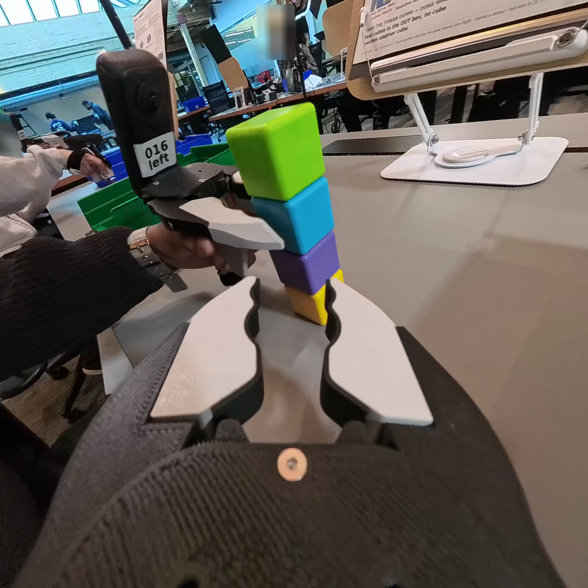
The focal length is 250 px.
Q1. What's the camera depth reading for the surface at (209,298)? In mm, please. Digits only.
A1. 318

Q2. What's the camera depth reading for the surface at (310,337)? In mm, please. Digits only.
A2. 233

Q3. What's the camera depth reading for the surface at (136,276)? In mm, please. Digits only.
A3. 281

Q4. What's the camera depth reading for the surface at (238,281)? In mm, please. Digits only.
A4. 289

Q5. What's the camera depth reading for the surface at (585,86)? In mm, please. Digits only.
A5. 1428

